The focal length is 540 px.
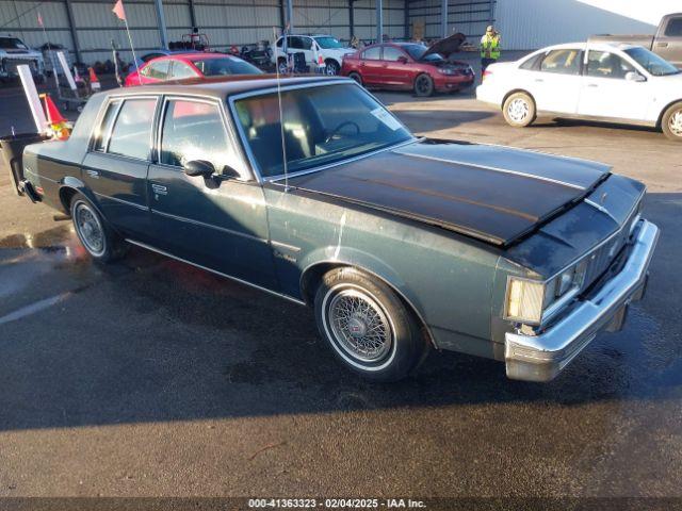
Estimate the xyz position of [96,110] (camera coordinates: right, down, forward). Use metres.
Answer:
(-2.11, -1.25, 4.62)

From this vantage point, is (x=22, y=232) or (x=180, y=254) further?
(x=22, y=232)

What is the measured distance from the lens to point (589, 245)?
8.81 ft

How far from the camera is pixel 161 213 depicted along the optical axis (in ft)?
13.2

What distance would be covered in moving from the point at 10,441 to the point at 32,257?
297 cm

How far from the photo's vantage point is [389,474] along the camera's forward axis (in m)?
2.52

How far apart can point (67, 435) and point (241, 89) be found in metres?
2.38

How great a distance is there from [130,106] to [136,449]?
275cm

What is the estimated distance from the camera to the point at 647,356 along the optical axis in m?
3.28

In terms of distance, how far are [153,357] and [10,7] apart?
28347 millimetres

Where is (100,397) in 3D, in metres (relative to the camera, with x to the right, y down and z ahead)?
(-1.42, 0.84, 3.15)

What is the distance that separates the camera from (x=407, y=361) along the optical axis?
2967 millimetres

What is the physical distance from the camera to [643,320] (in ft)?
12.1

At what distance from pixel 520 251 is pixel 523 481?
105cm

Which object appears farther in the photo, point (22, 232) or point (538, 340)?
point (22, 232)

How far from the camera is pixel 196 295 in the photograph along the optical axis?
4.37 meters

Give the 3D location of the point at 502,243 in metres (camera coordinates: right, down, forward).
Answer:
(0.75, -0.06, 2.48)

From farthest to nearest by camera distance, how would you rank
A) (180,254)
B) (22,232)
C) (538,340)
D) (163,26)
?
1. (163,26)
2. (22,232)
3. (180,254)
4. (538,340)

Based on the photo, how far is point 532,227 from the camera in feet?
8.64

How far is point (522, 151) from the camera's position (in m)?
3.90

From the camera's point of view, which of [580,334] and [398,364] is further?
[398,364]

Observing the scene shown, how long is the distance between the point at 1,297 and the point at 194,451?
2.84 m

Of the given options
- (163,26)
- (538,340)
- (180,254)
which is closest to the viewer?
(538,340)
